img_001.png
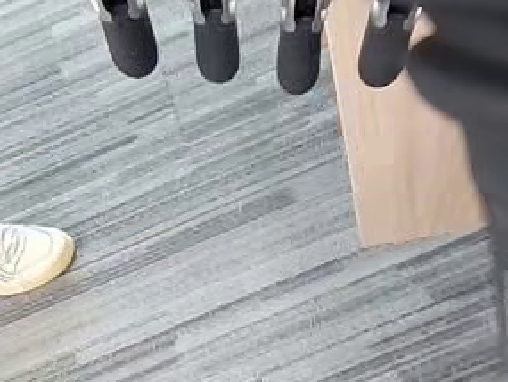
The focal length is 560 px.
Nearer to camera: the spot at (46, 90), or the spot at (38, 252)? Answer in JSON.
{"estimate": "spot at (38, 252)"}
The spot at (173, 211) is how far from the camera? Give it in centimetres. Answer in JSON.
{"estimate_cm": 72.9}
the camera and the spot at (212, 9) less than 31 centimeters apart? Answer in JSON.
{"estimate": true}
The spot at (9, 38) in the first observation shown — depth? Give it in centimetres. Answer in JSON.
{"estimate_cm": 93.9}
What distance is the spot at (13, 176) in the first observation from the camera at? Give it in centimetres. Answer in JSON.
{"estimate_cm": 81.5}
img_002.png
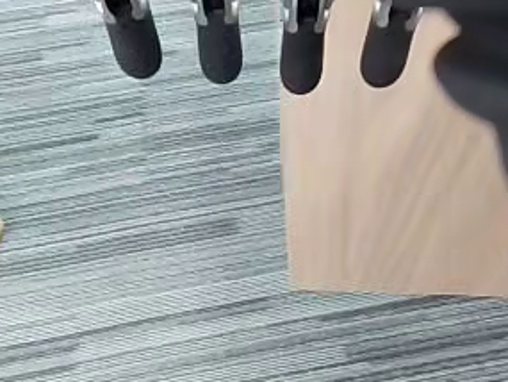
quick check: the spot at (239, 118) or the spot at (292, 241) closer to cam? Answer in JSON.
{"estimate": "spot at (292, 241)"}
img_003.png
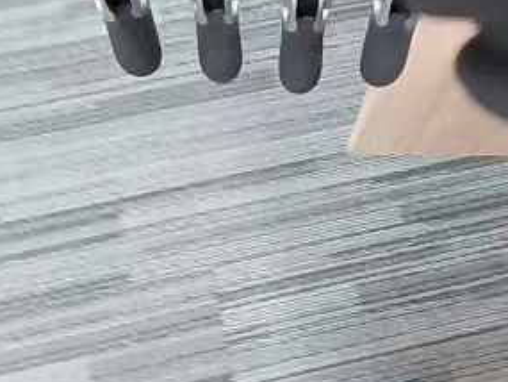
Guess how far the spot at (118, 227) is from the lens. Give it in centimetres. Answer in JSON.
{"estimate_cm": 56.2}
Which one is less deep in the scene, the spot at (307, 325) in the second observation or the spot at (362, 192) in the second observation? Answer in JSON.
{"estimate": "spot at (362, 192) in the second observation"}
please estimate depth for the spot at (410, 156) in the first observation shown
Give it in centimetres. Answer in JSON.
{"estimate_cm": 43.2}
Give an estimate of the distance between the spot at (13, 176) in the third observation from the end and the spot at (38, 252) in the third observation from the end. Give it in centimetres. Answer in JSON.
{"estimate_cm": 16.2}
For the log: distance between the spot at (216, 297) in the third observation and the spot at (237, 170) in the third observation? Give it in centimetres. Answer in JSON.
{"estimate_cm": 13.1}
